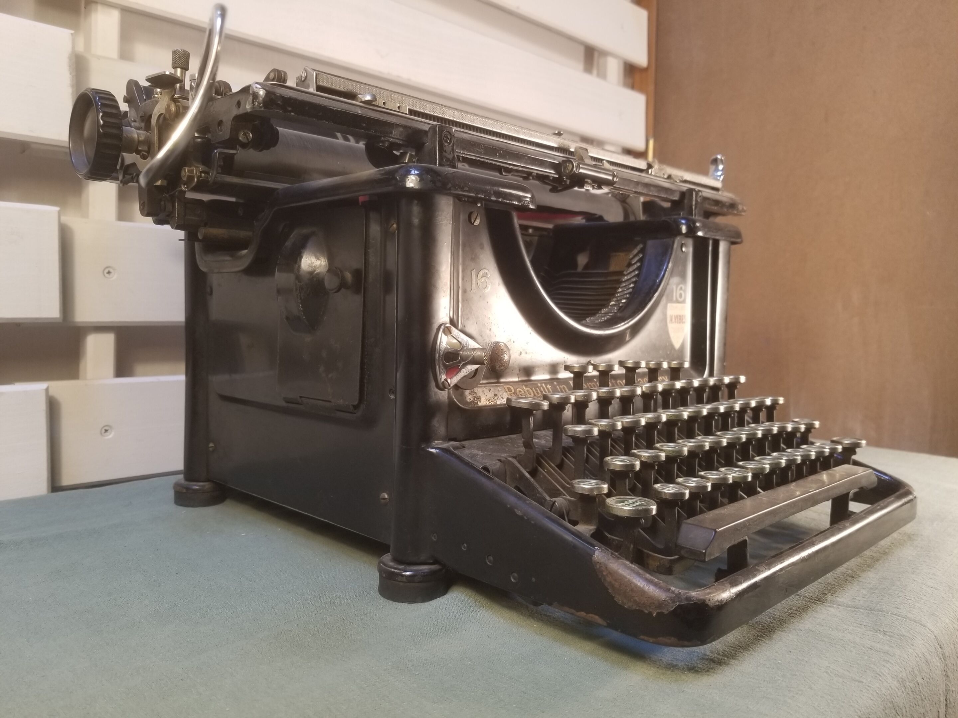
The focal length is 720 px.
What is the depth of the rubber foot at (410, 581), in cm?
35.2
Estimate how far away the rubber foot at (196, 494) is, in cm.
52.6
